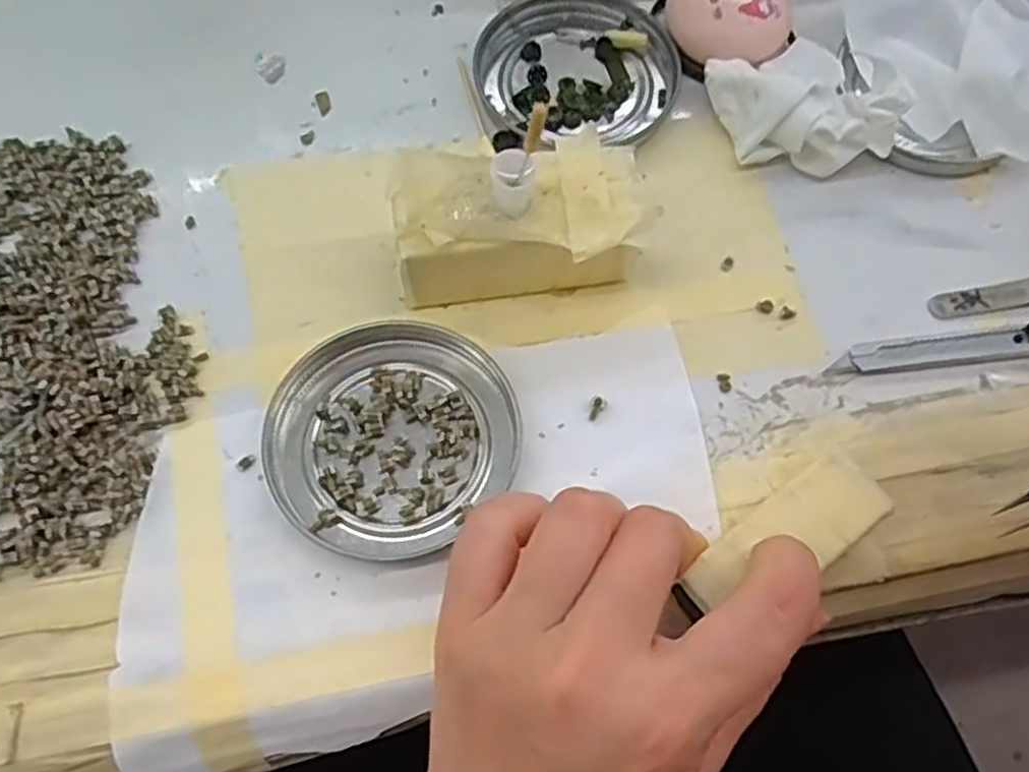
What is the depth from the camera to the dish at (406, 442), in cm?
25.2
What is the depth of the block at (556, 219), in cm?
26.4
